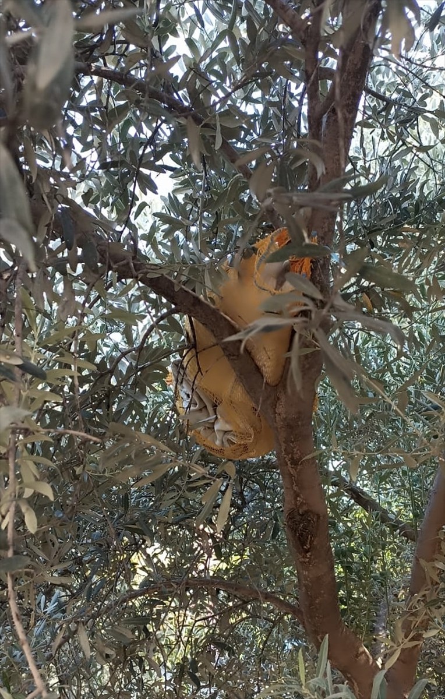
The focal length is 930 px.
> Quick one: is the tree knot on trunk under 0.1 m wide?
Yes
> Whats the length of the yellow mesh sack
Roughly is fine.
Approximately 0.4 m
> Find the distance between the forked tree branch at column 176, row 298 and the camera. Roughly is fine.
Approximately 1.5 m
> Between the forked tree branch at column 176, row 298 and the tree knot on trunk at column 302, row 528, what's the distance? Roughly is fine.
Approximately 0.5 m
